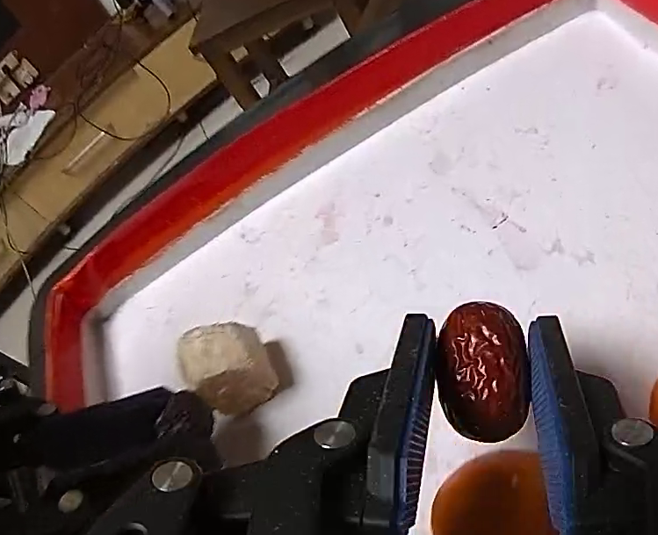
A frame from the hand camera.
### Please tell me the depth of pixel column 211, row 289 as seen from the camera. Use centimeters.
23.3 cm

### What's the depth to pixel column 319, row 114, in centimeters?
22.5 cm

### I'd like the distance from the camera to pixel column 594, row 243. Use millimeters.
162 mm

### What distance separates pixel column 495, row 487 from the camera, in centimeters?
11.5 cm

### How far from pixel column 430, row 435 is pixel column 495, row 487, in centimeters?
4.5 cm

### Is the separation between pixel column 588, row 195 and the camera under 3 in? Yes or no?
No

